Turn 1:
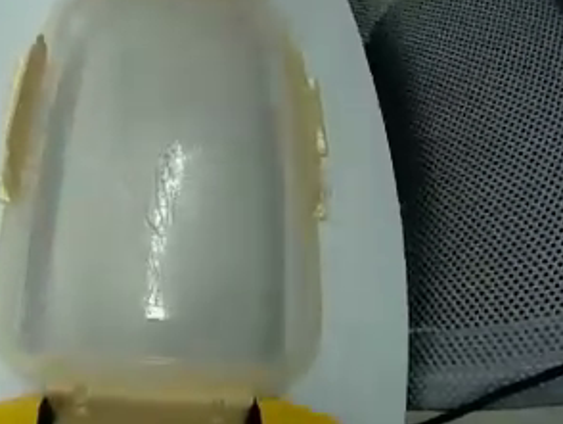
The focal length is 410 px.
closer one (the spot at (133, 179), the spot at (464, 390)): the spot at (133, 179)
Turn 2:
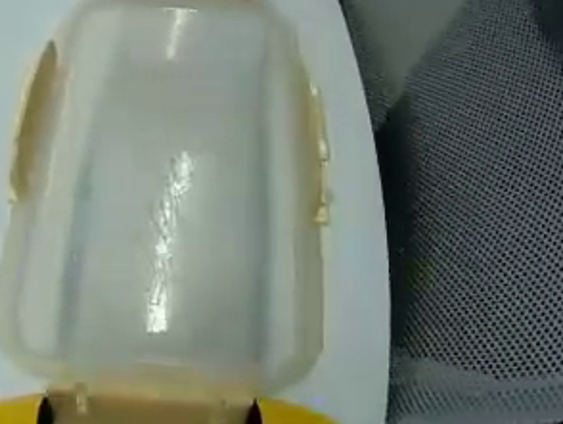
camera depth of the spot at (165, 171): 179 mm
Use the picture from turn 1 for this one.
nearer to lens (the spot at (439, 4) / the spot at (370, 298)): the spot at (370, 298)
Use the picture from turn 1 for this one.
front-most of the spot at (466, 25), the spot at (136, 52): the spot at (136, 52)
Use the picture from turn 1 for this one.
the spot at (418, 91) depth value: 253 mm
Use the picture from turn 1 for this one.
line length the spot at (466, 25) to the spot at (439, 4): 30 mm
